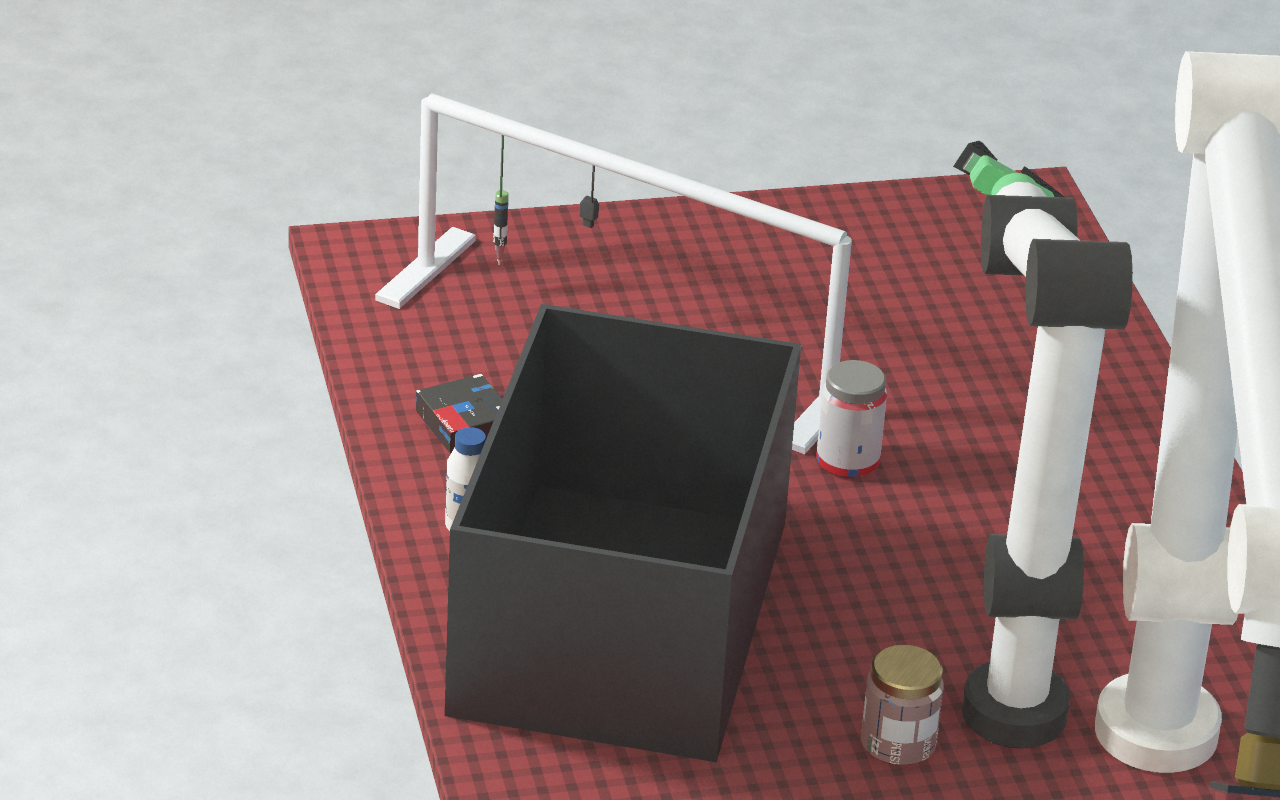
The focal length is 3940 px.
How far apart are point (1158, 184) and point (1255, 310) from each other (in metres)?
2.940

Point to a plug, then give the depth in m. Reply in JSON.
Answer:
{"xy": [589, 211], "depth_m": 4.150}

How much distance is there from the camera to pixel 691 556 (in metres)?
3.913

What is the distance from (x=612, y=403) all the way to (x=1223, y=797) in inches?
36.80

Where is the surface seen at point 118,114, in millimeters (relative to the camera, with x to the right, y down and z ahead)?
(-823, -450, 6222)

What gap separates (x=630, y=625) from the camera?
359.2 centimetres

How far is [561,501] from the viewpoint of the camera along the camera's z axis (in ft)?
13.047

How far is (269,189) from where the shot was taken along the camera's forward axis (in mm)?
6065

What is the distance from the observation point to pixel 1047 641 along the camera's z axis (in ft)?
12.001

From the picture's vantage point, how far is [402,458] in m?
4.028

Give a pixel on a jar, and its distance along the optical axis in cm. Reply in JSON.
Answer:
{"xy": [852, 419], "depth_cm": 399.0}

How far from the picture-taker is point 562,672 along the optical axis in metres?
3.639

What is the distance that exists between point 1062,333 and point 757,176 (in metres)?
2.762

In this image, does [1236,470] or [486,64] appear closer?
[1236,470]

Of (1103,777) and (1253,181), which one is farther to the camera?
(1103,777)

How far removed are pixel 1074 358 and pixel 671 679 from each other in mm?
489

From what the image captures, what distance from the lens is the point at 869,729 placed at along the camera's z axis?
3663 mm

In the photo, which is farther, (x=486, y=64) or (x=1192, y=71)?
(x=486, y=64)

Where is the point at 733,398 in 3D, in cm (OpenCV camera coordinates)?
(9.2, -0.1, 388.7)
